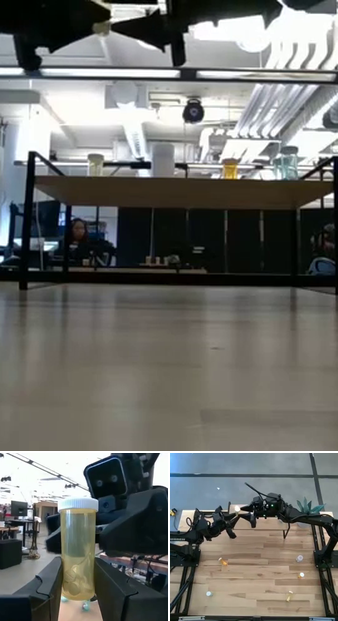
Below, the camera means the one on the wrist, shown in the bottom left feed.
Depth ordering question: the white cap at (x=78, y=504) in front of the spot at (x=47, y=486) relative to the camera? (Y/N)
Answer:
Y
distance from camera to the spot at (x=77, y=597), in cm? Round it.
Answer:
9
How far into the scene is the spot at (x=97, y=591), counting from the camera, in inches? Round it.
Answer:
4
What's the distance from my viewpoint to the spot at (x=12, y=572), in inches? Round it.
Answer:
119
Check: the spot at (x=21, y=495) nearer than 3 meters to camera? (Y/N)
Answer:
N
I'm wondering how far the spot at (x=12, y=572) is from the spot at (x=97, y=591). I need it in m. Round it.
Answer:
3.37
